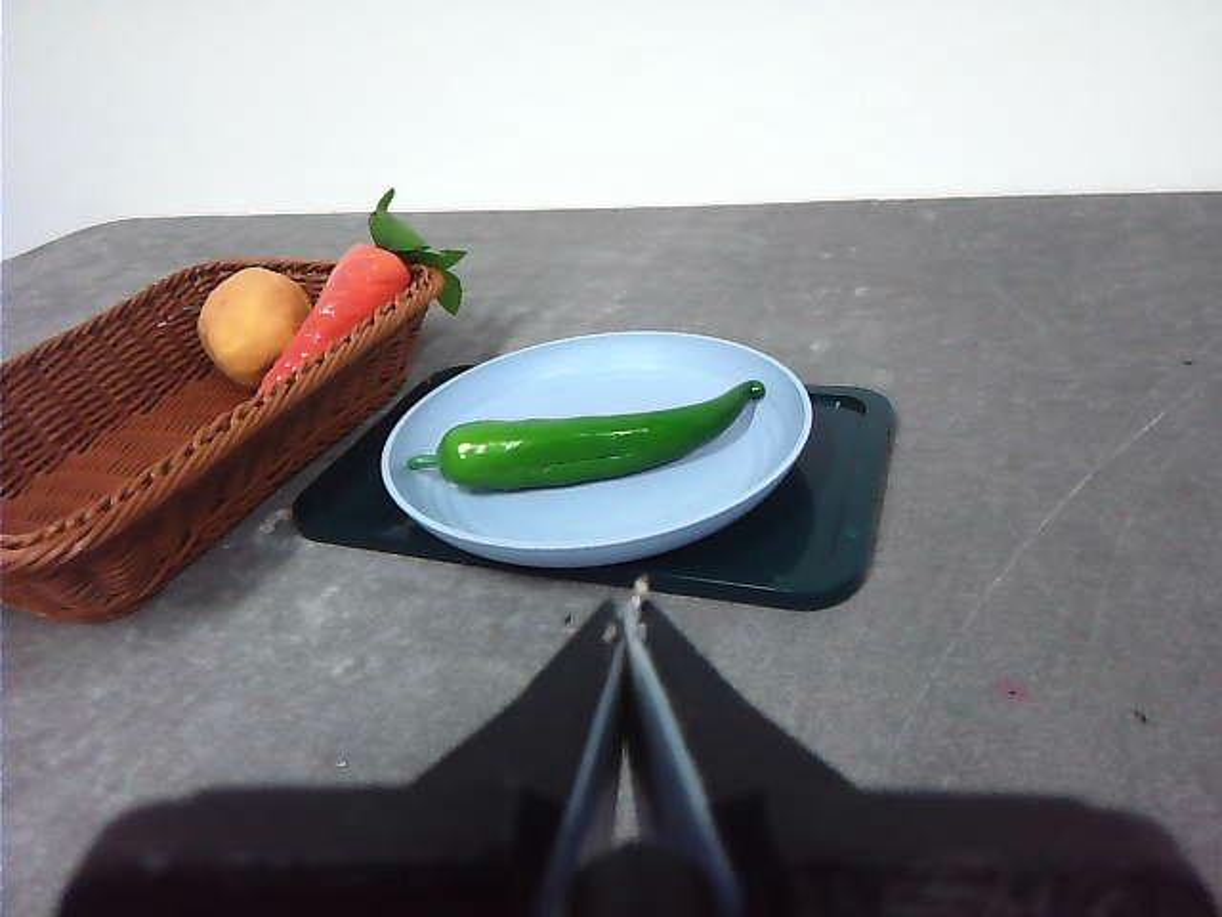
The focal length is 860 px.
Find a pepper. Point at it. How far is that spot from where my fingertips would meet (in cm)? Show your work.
Where the fingertips would meet: pixel (633, 662), depth ≈ 12.3 cm
Pepper: pixel (541, 449), depth ≈ 38.4 cm
Ahead = object depth - fingertip depth = 38.4 - 12.3 = 26.1 cm
Right of the fingertips ≈ -3.9 cm
Down from the fingertips ≈ -3.2 cm
Total distance = √(ahead² + right² + down²) = √(26.1² + (-3.9)² + (-3.2)²) = 26.6 cm
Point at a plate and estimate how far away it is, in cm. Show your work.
Location: (631, 516)
Opposite edges: (381, 471), (811, 428)
Apparent span = √((811 - 381)² + (471 - 428)²) = 432 px
Actual span ≈ 18.9 cm
Depth = focal length × actual span / apparent span = 860 × 18.9 / 432 = 37.6 cm
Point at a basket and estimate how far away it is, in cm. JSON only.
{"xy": [90, 409], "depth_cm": 48.3}
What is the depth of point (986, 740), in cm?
26.5
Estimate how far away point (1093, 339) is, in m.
0.465
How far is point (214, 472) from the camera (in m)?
0.371
